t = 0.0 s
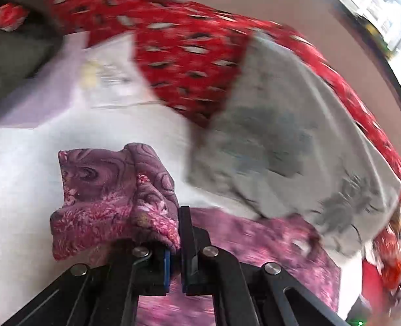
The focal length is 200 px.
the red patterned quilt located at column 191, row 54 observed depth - 0.348 m.
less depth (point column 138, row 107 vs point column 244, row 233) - Point column 244, row 233.
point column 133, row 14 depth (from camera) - 0.307 m.
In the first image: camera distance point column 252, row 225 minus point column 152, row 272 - 0.245 m.
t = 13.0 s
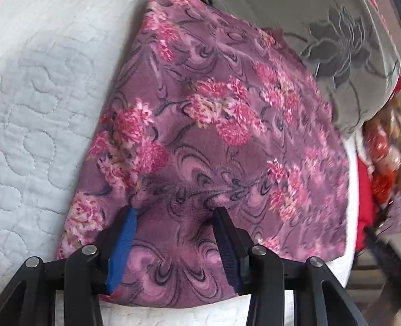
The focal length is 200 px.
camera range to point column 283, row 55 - 0.232 m.
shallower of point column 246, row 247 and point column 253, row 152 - Point column 246, row 247.
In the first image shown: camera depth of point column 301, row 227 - 0.342 m.
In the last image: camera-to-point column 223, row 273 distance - 0.120 m.
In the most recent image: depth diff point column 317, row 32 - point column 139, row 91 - 0.102 m.
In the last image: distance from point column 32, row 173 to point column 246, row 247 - 0.121 m.
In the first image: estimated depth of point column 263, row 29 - 0.332 m.
